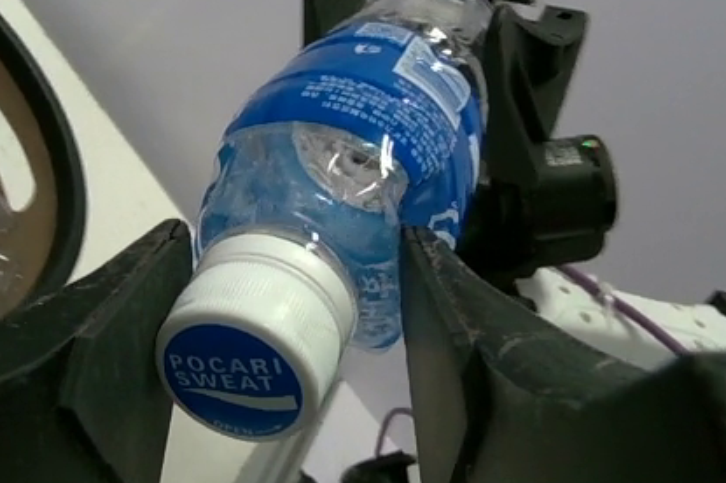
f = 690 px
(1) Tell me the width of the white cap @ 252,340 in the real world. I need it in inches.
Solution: 1.2 in
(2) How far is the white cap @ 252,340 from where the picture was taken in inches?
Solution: 4.4 in
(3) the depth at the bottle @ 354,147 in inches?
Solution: 5.8 in
